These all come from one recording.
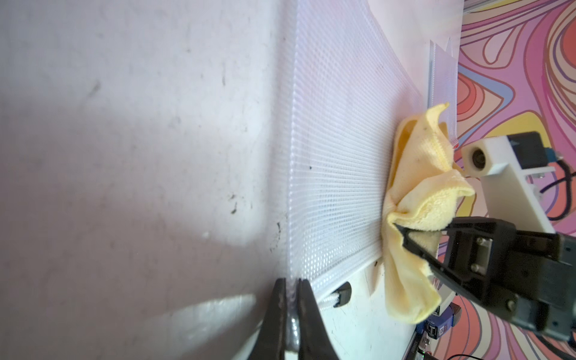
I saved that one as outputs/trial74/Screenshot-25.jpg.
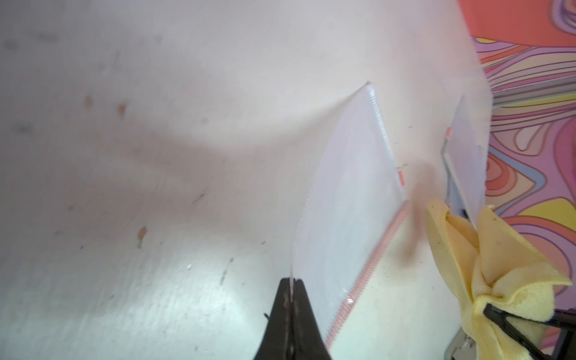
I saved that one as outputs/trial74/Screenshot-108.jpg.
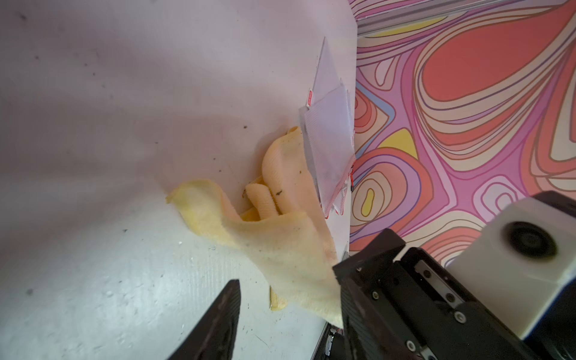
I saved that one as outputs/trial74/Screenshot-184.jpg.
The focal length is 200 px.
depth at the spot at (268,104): 8.5 inches
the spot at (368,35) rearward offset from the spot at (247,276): 17.0 inches
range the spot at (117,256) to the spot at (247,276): 4.9 inches
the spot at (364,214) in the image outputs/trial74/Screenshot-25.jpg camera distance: 5.9 inches
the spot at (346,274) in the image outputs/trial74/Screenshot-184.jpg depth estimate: 6.0 inches
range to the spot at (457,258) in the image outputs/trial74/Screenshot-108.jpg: 9.3 inches
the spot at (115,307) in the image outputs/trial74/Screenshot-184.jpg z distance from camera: 4.2 inches
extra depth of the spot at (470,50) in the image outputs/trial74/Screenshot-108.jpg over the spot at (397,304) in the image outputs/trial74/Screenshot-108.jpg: 6.7 inches
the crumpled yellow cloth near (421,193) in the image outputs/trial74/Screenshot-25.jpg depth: 6.1 inches
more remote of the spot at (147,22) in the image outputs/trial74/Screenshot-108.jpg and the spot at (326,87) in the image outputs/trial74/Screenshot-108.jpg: The spot at (326,87) in the image outputs/trial74/Screenshot-108.jpg
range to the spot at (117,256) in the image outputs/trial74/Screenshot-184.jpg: 4.2 inches
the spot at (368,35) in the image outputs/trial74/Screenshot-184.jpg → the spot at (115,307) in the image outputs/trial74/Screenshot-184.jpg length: 31.4 inches
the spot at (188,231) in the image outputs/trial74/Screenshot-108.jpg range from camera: 4.9 inches
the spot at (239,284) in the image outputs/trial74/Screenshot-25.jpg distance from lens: 3.2 inches
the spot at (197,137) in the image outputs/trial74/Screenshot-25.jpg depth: 2.5 inches
